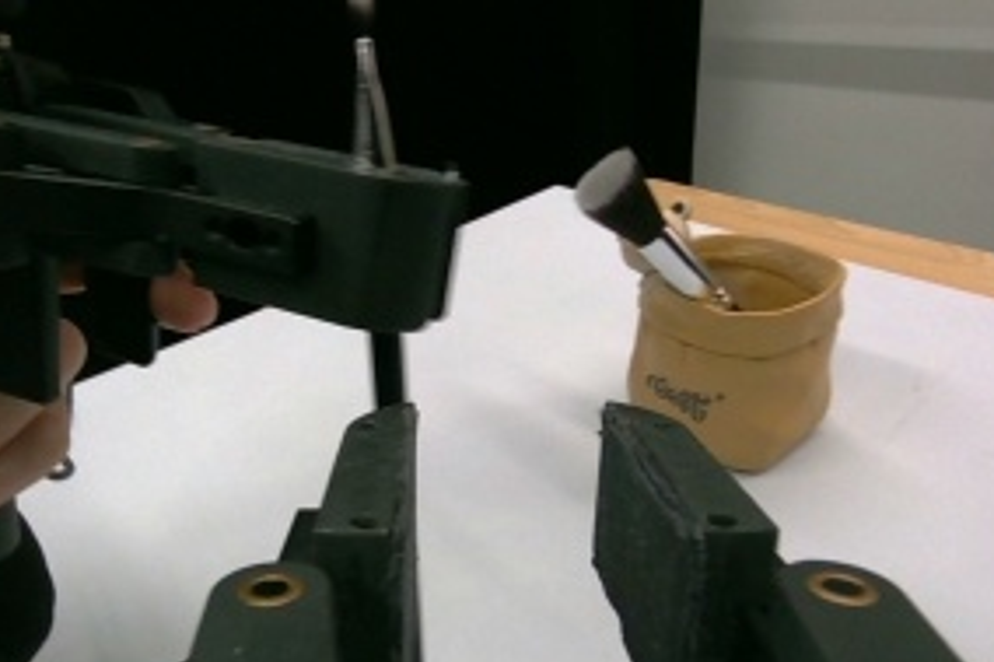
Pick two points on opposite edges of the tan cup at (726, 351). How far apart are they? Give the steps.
Actual size: about 7.3 cm
Opposite edges: (639, 341), (826, 363)
Size in pixels = sqrt((826 - 639)^2 + (363 - 341)^2) = 188 px
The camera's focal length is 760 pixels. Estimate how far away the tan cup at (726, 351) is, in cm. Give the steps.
Distance from the camera = focal length * actual size / size in pixels = 760 * 7.3 / 188 = 29.5 cm
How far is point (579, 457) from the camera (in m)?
0.346
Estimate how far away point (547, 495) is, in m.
0.329
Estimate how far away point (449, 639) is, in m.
0.275
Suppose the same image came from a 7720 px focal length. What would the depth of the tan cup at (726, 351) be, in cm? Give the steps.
Distance from the camera = focal length * actual size / size in pixels = 7720 * 7.3 / 188 = 299.8 cm
